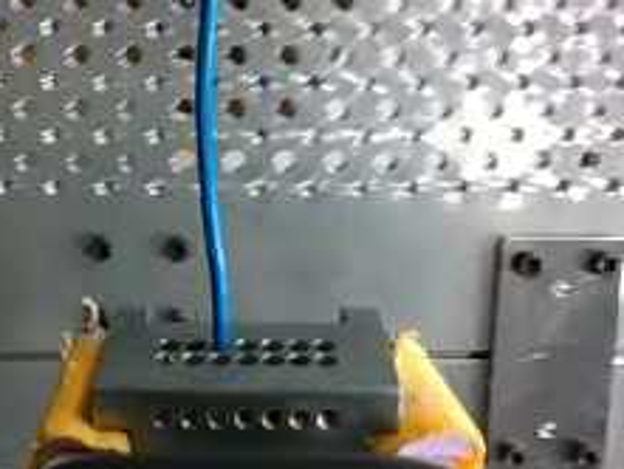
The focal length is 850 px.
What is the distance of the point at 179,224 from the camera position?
0.334 metres

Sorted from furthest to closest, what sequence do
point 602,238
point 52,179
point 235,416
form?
point 602,238
point 52,179
point 235,416

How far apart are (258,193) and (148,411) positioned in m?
0.232

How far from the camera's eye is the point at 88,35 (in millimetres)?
317

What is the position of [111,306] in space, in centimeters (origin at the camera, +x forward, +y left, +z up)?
(33.7, 8.1, -2.9)

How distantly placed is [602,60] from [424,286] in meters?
0.110

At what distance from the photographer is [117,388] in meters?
0.107

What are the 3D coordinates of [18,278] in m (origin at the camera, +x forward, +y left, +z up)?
(0.330, 0.117, -0.017)

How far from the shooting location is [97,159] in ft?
1.068

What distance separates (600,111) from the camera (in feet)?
1.138

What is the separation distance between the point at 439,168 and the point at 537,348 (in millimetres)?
85

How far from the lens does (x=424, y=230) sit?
0.346m

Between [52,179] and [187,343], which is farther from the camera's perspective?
[52,179]

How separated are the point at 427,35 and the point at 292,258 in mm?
101

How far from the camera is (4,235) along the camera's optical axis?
32.7 cm

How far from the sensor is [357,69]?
331mm

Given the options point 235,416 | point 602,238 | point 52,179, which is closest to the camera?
point 235,416

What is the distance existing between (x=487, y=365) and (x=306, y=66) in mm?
144

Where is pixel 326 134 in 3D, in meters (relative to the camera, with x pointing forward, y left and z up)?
(0.335, -0.005, 0.039)

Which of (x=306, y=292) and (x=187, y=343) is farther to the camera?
(x=306, y=292)

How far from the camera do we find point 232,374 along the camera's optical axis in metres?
0.111

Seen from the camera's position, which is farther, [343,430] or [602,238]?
[602,238]

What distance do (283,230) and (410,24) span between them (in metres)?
0.093
